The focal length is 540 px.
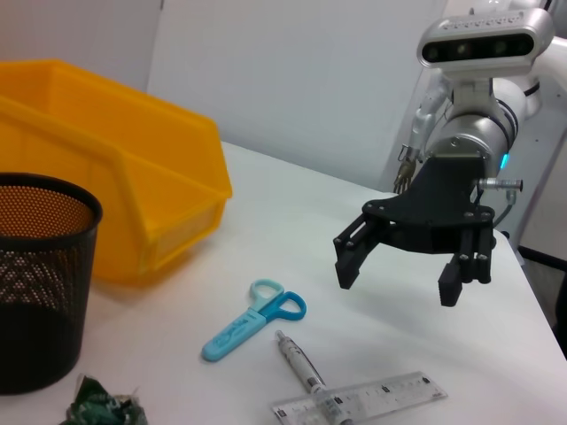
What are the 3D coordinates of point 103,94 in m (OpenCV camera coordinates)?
(-0.167, -0.116, 0.522)

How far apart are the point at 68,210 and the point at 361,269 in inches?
12.90

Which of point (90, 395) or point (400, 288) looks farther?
point (400, 288)

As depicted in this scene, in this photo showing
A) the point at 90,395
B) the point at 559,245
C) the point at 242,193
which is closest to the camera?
the point at 90,395

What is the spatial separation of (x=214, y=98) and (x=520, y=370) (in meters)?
0.586

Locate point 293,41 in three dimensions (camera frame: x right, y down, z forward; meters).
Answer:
(0.024, -0.259, 0.807)

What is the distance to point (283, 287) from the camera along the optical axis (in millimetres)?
502

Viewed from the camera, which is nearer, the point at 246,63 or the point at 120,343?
the point at 120,343

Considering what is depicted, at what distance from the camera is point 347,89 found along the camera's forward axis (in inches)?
32.25

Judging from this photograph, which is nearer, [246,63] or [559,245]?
[246,63]

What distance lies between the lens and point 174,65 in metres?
0.849

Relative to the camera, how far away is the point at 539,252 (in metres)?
2.681

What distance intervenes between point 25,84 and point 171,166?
0.153 m

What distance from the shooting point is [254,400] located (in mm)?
361

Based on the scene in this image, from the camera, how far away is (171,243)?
1.418 feet

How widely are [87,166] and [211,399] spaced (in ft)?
0.612

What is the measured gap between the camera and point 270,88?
0.837 meters

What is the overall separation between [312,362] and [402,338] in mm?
106

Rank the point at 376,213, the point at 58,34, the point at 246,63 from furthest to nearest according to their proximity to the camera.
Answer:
the point at 246,63 → the point at 58,34 → the point at 376,213

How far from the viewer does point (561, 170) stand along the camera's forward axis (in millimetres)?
2533

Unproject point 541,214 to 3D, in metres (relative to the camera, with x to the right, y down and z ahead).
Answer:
(1.271, 0.001, 2.620)

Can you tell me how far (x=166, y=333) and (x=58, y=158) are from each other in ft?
0.498

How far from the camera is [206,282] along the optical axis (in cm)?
47.5
